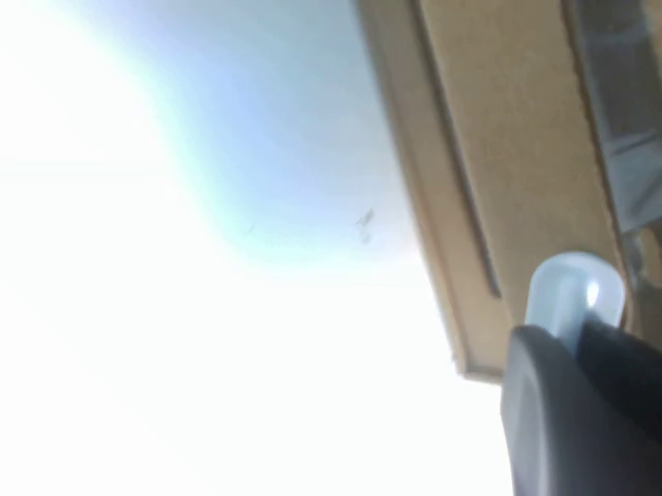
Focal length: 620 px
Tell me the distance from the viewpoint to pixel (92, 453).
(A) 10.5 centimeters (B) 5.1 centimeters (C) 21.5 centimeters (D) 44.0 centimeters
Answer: C
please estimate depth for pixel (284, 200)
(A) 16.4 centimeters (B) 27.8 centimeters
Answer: B
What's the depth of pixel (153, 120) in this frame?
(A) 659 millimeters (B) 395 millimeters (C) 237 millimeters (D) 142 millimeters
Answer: C
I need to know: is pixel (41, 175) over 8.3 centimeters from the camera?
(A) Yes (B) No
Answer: A
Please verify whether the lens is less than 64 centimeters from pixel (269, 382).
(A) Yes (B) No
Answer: A
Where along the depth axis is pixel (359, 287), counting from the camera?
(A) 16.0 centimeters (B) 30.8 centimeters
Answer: B
